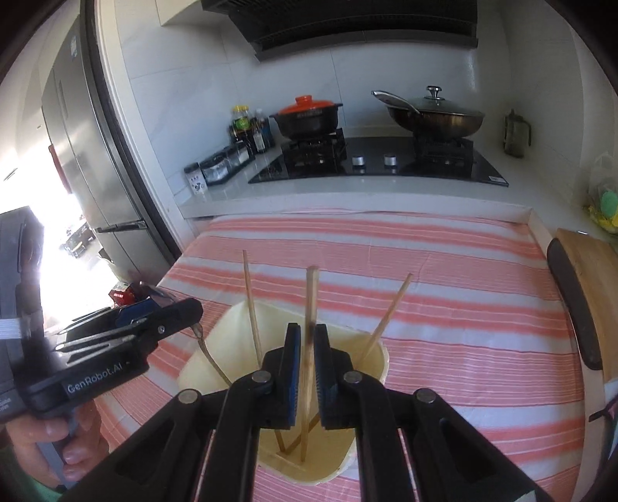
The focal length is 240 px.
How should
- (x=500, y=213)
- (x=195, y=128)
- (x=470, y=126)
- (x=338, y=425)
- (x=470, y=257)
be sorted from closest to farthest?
(x=338, y=425)
(x=470, y=257)
(x=500, y=213)
(x=470, y=126)
(x=195, y=128)

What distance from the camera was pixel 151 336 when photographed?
0.111 m

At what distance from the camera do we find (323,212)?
55.8cm

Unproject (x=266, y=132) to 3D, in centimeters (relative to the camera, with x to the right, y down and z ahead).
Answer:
(-17.5, -61.9, 95.5)

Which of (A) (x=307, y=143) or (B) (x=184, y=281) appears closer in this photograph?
(B) (x=184, y=281)

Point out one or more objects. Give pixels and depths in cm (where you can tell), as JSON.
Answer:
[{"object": "wok", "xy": [437, 114], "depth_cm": 44.3}, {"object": "container", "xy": [379, 359], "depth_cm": 16.4}, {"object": "fridge", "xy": [88, 162]}, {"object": "red-lidded pot", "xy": [306, 116], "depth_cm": 62.0}, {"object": "hob", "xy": [371, 162], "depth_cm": 61.1}, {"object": "blurred chopstick", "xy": [311, 294], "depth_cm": 13.6}]

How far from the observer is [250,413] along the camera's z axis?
0.198 ft

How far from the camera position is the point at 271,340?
0.229 meters

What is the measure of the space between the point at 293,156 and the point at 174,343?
0.655 m

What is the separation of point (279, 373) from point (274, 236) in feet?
1.527

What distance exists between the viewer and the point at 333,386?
0.253 feet

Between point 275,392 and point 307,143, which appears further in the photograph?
point 307,143

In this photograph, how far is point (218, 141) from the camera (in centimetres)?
85.3

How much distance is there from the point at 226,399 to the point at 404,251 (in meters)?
0.409

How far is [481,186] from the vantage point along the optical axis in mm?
436

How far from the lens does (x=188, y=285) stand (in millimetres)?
474

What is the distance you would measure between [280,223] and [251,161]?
0.487 metres

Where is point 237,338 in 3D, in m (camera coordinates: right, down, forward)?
(-0.067, 0.072, 0.224)
